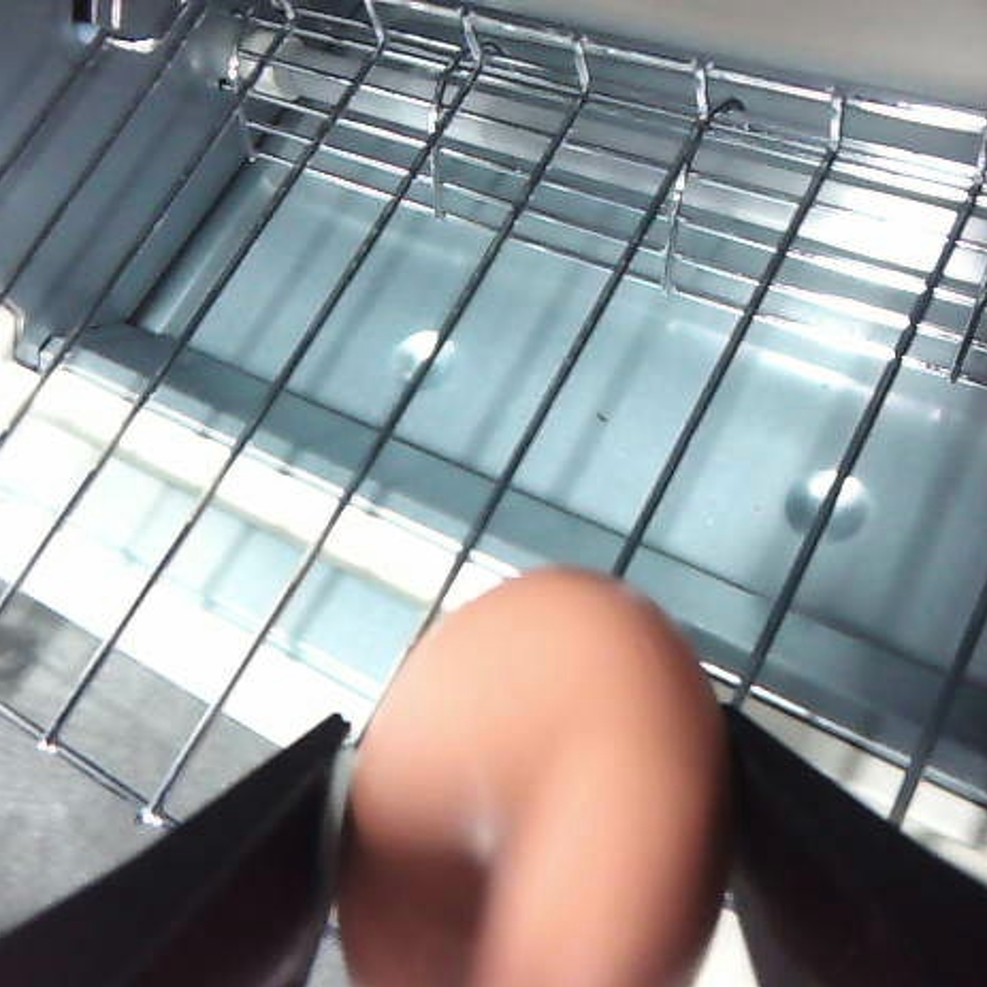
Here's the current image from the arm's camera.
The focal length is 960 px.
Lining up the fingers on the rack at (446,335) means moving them 0.8 inches left and 1.2 inches up.
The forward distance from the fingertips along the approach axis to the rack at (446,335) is 4.5 inches.
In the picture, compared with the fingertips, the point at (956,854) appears lower.
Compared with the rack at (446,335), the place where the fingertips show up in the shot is lower.
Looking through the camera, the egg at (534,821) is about 3.9 inches away.
